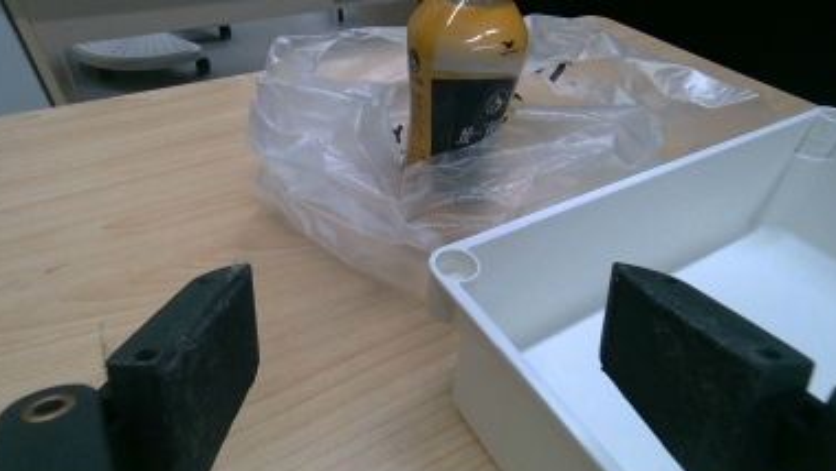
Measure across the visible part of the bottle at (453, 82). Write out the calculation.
Real span ≈ 5.0 cm
Edge pixels: (410, 82), (515, 82)
Span in the image = 515 - 410 = 105 px
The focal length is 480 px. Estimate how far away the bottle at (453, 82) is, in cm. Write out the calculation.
Depth = focal length × real span / span in the image = 480 × 5.0 / 105 = 22.9 cm
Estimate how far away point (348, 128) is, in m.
0.246
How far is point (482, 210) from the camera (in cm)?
19.5
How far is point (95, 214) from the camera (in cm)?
30.7
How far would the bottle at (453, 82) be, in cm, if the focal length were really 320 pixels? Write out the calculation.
Depth = focal length × real span / span in the image = 320 × 5.0 / 105 = 15.2 cm
